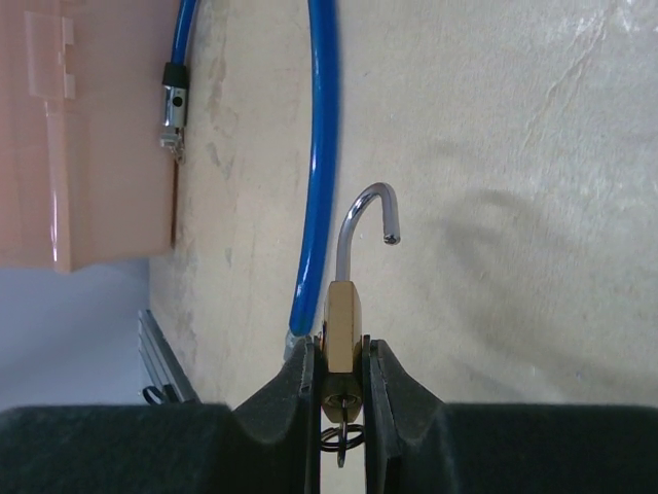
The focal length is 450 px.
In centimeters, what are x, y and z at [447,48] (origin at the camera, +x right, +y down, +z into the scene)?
(4.5, -7.4, 16.6)

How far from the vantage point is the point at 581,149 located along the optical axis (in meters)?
0.12

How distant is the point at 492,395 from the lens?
154mm

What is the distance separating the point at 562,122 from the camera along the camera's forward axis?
12.9 cm

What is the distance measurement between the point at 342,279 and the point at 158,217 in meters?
0.42

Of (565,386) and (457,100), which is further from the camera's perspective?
(457,100)

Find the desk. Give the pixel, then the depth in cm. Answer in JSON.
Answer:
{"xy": [576, 257], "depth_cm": 12.7}

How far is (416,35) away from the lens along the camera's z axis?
180mm

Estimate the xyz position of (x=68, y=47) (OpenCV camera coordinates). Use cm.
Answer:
(-23.1, -17.7, 40.7)

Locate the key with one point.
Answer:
(340,438)

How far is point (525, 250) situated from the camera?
0.14 meters

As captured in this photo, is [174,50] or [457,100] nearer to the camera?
[457,100]

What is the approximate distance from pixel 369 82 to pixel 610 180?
0.398 feet

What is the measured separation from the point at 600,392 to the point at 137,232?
1.579ft

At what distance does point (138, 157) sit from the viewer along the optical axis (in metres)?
0.47

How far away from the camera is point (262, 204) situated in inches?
12.48

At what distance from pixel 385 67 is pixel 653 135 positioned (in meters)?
0.12

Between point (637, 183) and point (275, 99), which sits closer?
point (637, 183)

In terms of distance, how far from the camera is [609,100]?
0.12 meters

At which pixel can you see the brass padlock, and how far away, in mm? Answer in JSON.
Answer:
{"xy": [341, 319], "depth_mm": 128}
